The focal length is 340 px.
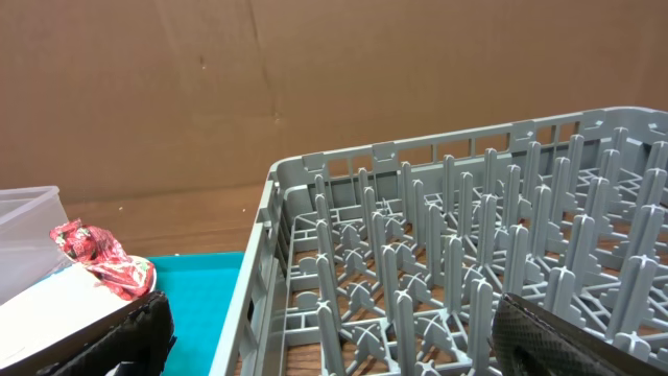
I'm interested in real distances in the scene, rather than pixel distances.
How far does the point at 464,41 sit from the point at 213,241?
1.616 ft

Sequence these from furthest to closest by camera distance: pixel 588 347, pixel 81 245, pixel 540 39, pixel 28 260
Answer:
pixel 540 39 → pixel 28 260 → pixel 81 245 → pixel 588 347

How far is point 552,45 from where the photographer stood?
52.7 centimetres

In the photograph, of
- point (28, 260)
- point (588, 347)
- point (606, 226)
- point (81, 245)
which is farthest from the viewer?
point (28, 260)

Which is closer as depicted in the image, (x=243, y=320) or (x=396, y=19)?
(x=243, y=320)

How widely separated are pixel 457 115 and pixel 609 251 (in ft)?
1.039

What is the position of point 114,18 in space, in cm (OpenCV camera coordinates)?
(-35.3, -27.4, 54.6)

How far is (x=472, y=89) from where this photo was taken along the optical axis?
0.560m

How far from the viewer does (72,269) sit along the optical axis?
1.411 feet

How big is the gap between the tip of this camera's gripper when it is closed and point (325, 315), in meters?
0.133

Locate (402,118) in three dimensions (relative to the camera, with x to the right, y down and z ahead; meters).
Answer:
(0.124, -0.117, 0.587)

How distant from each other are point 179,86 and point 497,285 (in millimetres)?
568

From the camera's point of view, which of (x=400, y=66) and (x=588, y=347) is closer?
(x=588, y=347)

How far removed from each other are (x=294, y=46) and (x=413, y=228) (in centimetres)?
35.4

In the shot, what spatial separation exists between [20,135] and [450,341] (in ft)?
2.719

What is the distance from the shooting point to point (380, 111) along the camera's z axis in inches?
22.99

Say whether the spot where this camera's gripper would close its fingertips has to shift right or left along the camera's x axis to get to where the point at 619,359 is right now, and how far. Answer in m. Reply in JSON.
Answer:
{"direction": "right", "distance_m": 0.051}

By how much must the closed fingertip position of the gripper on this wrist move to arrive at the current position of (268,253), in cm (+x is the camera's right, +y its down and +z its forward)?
(-5.8, 2.7, 22.1)

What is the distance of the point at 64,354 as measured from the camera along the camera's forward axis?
60 mm

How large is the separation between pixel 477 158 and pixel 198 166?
49.5cm

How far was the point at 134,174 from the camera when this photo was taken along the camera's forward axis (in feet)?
2.210

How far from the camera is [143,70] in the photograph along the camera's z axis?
58.0 centimetres

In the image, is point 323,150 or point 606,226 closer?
point 606,226

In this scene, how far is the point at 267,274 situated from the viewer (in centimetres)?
29.8

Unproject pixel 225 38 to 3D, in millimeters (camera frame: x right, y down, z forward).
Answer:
(-171, -241, 548)

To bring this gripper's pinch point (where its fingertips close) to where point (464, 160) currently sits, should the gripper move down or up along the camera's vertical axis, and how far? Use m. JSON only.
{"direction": "up", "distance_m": 0.070}

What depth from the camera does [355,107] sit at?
583 mm
